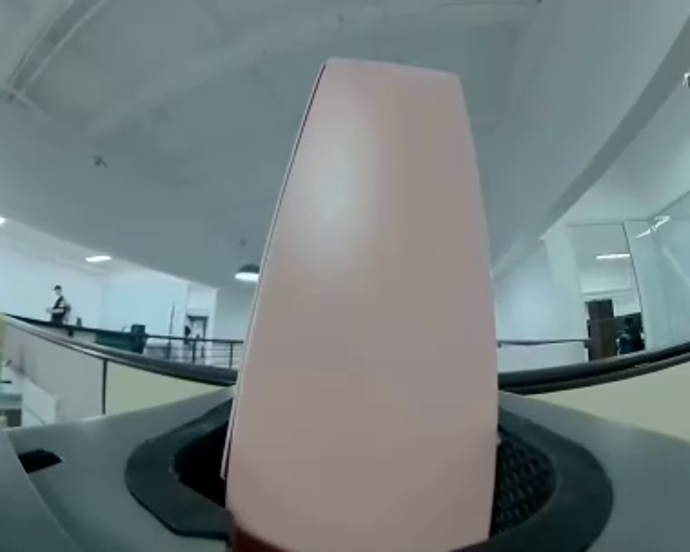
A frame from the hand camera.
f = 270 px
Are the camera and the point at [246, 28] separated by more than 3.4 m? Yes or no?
No
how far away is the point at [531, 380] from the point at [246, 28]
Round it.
Roughly 2.9 m.
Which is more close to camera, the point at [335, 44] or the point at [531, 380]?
The point at [531, 380] is closest.
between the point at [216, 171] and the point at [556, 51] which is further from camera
The point at [216, 171] lies farther out.
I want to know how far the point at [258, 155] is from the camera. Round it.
Depth: 3.4 m.
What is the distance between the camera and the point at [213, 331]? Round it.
5.7 m from the camera.
